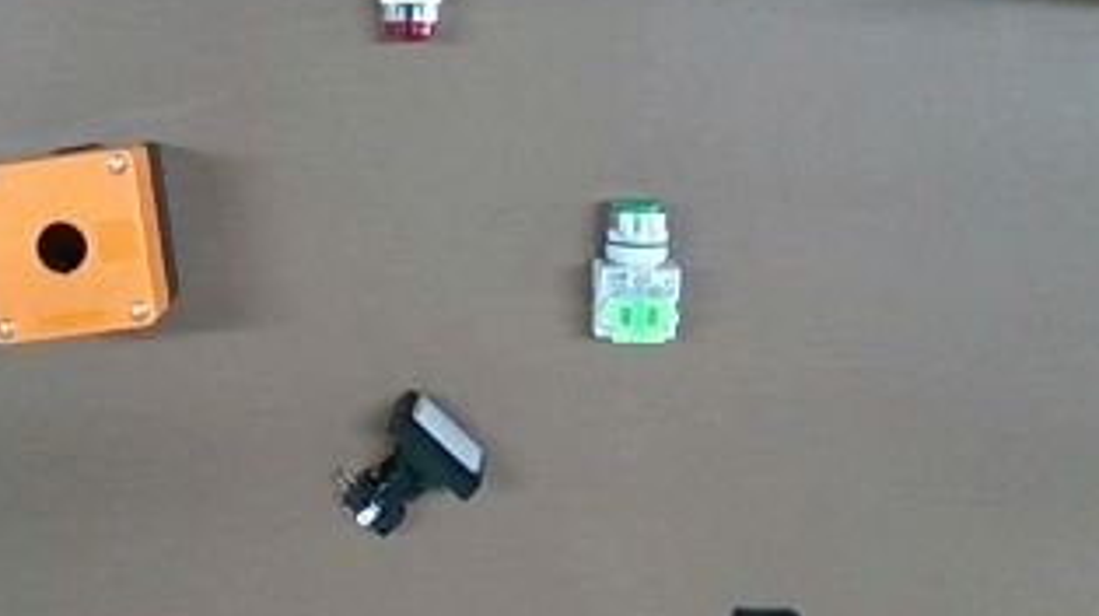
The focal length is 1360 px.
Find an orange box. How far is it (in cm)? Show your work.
Position in the image: (75, 225)
Edge pixels: (61, 153), (85, 334)
Apparent span = √((85 - 61)² + (334 - 153)²) = 183 px
Real span ≈ 7.8 cm
Distance = focal length × real span / apparent span = 1360 × 7.8 / 183 = 58.0 cm
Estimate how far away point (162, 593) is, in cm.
65.3
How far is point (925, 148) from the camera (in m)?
0.641
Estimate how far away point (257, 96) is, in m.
0.637
